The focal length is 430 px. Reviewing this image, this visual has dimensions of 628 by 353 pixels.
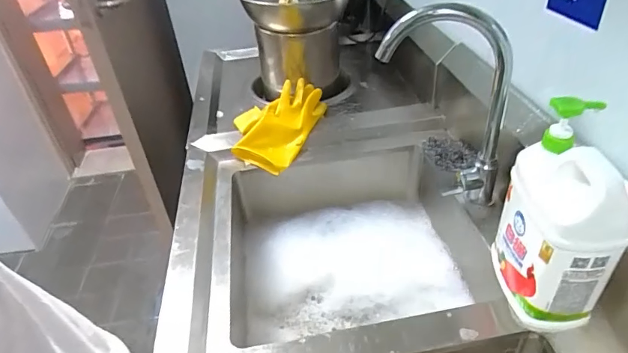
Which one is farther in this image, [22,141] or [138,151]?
[22,141]

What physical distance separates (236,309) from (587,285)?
1.849 feet

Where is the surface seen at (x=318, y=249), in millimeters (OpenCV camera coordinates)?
(8, 143, 841)

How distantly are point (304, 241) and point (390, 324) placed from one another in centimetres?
32.9

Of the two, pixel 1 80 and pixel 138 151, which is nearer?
pixel 138 151

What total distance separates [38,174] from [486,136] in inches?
72.34

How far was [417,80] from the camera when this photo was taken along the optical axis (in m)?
1.31

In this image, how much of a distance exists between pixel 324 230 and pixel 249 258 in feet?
0.52

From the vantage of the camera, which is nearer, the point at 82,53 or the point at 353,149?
the point at 353,149

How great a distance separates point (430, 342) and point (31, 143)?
185.3 cm

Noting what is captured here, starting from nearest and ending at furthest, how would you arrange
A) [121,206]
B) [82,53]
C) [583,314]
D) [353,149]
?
[583,314], [353,149], [121,206], [82,53]

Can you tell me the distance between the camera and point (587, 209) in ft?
1.30

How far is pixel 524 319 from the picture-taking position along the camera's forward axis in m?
0.51

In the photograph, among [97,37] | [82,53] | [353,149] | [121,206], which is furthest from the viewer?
[82,53]

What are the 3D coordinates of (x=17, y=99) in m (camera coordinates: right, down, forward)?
(-1.169, -0.307, 1.742)

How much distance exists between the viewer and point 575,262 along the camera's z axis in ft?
1.41

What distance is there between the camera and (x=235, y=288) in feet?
2.68

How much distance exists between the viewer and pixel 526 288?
49.2cm

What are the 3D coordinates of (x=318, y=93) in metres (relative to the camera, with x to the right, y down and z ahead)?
(0.011, -0.182, 0.935)

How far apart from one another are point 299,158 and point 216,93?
56.8 centimetres

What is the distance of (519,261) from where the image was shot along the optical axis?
0.50 m

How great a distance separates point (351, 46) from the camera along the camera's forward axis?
1308mm

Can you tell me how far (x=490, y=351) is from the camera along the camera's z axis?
2.110ft
